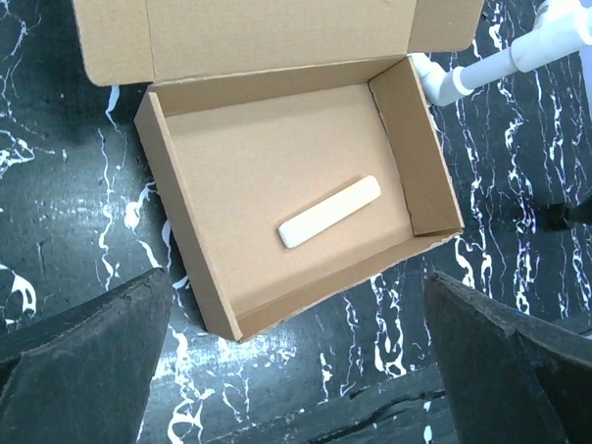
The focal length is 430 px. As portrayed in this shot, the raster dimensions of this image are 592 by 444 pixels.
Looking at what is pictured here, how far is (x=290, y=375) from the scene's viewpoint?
377 mm

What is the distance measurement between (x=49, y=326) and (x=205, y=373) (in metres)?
0.267

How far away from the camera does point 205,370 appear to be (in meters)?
0.340

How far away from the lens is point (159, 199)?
1.114ft

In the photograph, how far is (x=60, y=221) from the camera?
0.304m

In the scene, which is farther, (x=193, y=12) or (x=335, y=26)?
(x=335, y=26)

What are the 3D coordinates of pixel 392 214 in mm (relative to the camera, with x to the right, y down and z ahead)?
(104, -8, 457)

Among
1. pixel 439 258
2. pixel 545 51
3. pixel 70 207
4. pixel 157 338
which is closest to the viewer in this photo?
pixel 157 338

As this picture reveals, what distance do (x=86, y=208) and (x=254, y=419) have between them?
21.8 centimetres

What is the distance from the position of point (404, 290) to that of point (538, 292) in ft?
0.828

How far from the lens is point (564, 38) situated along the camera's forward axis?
37.0cm

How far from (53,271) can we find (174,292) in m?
0.087

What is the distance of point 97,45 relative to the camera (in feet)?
0.754

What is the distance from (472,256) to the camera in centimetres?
51.7

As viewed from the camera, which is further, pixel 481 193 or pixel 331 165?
pixel 481 193

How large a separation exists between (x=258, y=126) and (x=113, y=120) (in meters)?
0.123

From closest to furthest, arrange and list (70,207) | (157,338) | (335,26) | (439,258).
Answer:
(157,338)
(70,207)
(335,26)
(439,258)

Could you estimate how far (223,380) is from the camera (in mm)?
347

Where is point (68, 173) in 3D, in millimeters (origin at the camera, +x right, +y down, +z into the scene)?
(-166, -35, 310)

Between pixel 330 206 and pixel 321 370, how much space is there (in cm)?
15.4

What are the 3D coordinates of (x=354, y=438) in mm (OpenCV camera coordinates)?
(57, 210, 405)

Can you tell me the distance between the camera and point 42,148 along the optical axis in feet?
0.997

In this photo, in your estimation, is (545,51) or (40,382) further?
(545,51)
